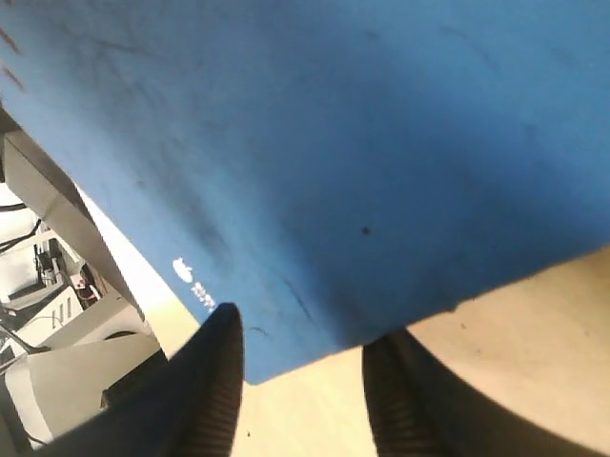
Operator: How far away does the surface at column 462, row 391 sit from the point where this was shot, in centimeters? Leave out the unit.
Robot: 7.7
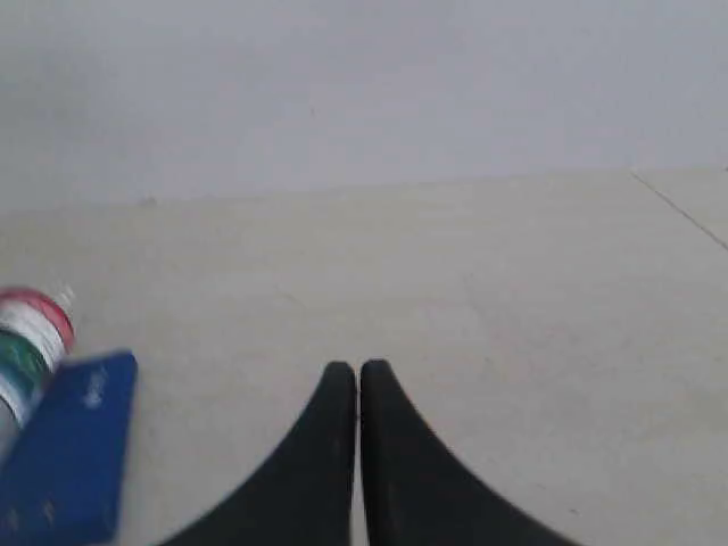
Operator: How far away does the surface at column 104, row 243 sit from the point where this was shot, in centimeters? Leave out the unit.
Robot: 58.7
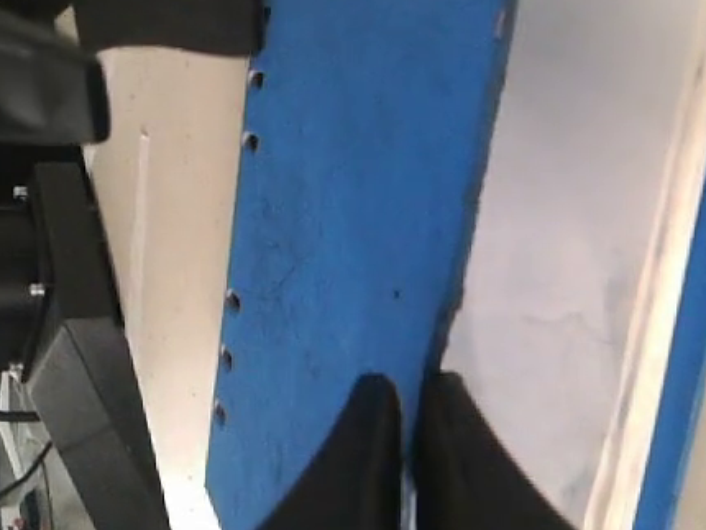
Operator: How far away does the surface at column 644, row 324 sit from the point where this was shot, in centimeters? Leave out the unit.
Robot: 14.7
